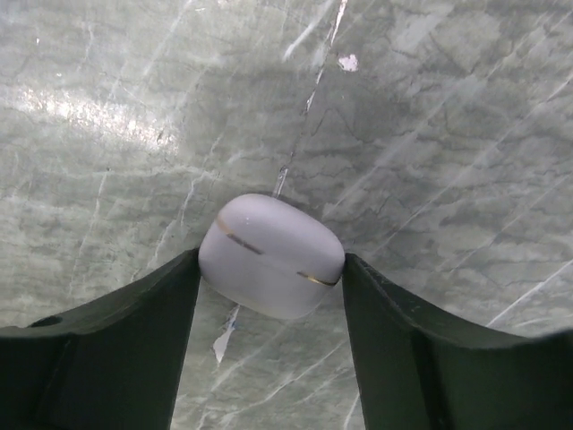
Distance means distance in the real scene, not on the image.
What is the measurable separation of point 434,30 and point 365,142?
0.044m

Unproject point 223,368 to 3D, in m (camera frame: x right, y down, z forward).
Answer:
(-0.032, 0.079, 0.181)

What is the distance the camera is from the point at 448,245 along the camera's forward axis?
6.10 inches

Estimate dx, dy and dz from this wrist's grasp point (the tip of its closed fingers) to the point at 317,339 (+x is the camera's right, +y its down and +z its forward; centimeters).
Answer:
(2.2, 4.4, 2.6)

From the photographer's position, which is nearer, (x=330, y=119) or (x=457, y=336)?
(x=457, y=336)

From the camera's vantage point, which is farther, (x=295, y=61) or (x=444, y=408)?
(x=295, y=61)

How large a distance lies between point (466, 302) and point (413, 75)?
11.1cm

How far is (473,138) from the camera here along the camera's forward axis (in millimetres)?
135

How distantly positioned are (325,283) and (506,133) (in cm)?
9.1

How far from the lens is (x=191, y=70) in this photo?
0.121m

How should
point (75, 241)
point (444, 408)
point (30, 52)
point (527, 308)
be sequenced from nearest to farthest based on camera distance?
point (444, 408) < point (30, 52) < point (75, 241) < point (527, 308)

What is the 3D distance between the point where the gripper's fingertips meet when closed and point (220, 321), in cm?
4.5

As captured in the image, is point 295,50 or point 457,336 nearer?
point 457,336

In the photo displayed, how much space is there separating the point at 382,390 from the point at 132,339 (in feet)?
0.207

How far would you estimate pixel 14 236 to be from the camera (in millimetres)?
145

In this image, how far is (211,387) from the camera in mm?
187

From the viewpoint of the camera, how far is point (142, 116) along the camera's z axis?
127mm

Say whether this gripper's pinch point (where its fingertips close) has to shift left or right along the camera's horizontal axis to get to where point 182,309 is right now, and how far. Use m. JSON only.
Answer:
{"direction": "left", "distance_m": 0.030}

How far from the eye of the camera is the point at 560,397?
3.7 cm

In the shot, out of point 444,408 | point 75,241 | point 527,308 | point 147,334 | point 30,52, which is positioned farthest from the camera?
point 527,308

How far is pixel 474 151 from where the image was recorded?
13.7 centimetres

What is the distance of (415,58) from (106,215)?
0.435ft

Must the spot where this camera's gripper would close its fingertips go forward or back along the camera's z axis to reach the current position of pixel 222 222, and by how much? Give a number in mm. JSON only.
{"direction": "back", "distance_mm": 24}

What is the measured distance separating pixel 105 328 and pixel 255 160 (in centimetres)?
8.2

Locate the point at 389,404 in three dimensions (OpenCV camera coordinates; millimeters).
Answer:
(25, 45, 83)

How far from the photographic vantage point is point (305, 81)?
124 mm

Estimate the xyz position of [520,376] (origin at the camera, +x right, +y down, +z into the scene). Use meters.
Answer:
(0.029, 0.020, 0.043)
